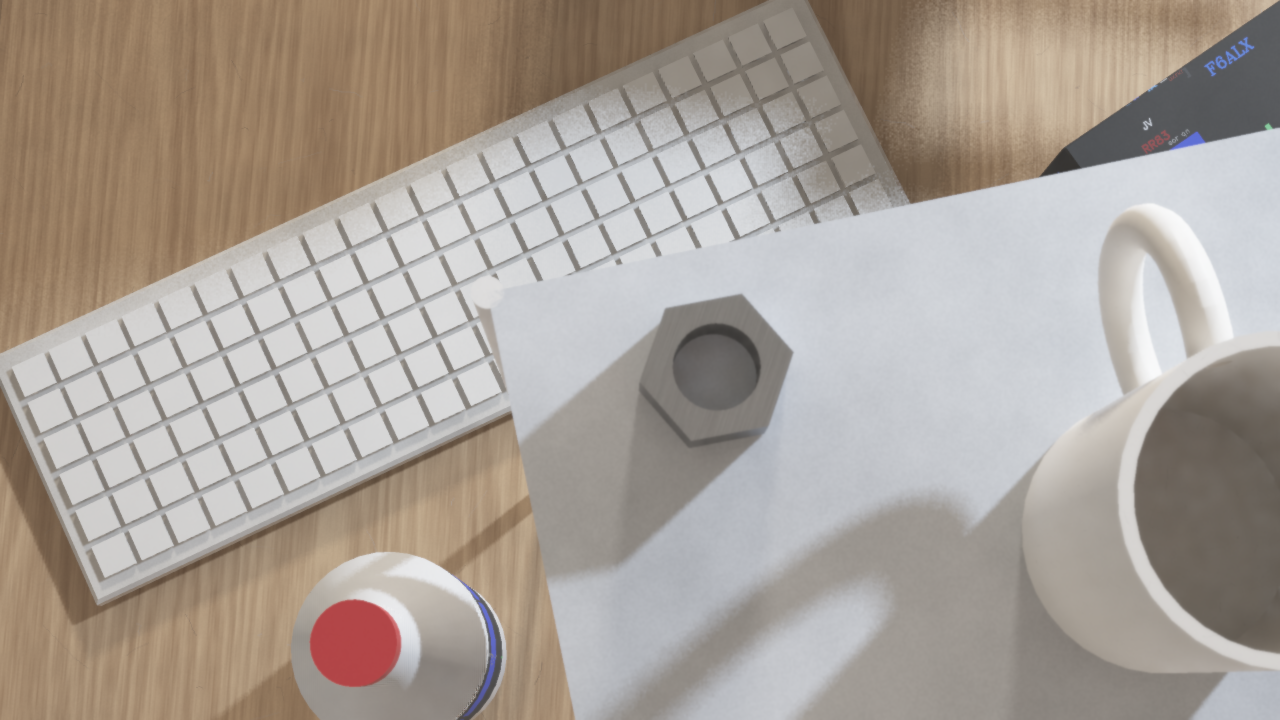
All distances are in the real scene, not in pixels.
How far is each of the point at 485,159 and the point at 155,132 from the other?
165mm

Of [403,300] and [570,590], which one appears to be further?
[403,300]

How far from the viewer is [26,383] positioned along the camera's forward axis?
1.067 metres

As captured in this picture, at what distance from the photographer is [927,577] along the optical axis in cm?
53.6

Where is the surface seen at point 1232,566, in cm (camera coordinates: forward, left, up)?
(53.3, -14.1, -4.9)

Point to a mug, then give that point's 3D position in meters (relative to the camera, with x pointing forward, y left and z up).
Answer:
[1178, 481], at (0.536, -0.129, -0.029)

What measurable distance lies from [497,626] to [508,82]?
27.3 cm

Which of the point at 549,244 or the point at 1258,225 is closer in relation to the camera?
the point at 1258,225

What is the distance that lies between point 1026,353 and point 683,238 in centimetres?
54.4

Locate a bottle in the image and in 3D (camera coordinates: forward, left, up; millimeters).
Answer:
[396, 643], at (770, 84, -97)

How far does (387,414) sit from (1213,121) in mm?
409

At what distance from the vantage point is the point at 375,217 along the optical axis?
1.080 m

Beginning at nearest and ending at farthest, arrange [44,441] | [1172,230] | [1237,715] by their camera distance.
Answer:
[1172,230] → [1237,715] → [44,441]

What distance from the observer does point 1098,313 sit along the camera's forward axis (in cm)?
54.5

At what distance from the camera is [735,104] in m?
1.090

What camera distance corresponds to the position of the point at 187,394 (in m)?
1.067

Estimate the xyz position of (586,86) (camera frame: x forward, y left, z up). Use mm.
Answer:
(1094, 26, 134)

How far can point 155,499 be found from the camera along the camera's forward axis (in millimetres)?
1063

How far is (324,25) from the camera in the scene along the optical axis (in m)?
1.111
